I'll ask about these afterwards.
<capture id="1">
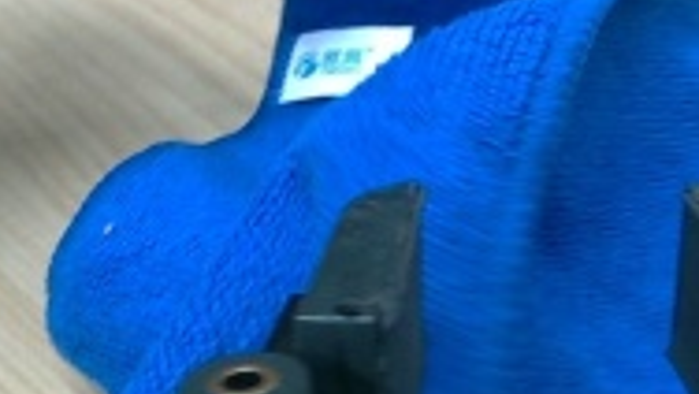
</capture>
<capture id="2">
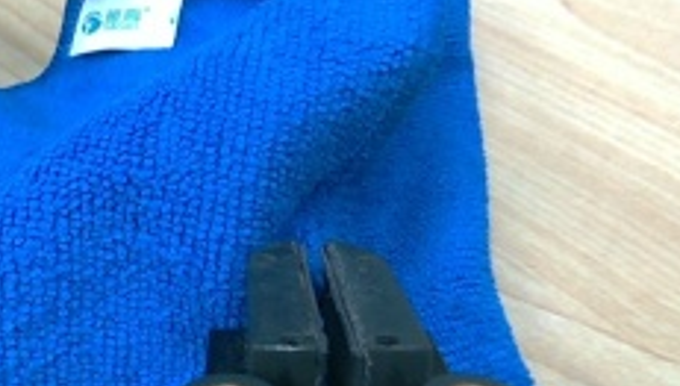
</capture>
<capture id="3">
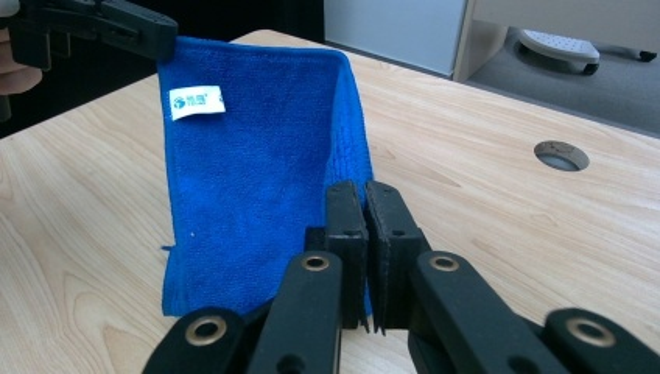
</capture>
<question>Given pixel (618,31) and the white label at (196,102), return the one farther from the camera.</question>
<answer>pixel (618,31)</answer>
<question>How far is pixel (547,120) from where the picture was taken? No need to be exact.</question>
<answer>approx. 39 centimetres</answer>
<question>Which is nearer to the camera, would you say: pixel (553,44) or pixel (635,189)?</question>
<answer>pixel (635,189)</answer>
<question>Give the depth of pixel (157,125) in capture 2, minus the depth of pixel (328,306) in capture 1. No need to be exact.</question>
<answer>4 centimetres</answer>
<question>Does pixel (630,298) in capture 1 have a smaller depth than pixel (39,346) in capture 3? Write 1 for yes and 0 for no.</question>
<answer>1</answer>
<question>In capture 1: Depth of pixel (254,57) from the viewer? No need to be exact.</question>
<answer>approx. 26 centimetres</answer>
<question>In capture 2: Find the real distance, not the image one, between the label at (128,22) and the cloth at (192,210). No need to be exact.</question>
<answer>approx. 11 centimetres</answer>
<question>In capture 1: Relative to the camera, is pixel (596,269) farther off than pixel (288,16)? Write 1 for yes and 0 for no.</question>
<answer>0</answer>
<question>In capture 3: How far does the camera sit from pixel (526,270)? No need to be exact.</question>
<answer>approx. 26 centimetres</answer>
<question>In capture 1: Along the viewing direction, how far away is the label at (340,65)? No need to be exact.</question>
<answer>approx. 21 centimetres</answer>
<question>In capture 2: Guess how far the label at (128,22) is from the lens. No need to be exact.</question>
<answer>approx. 20 centimetres</answer>
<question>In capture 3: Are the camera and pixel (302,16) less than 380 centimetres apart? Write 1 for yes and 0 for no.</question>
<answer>1</answer>
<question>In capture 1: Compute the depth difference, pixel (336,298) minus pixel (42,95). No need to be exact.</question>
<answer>approx. -19 centimetres</answer>
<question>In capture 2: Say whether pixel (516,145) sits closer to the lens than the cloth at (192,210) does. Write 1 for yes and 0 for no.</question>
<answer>0</answer>
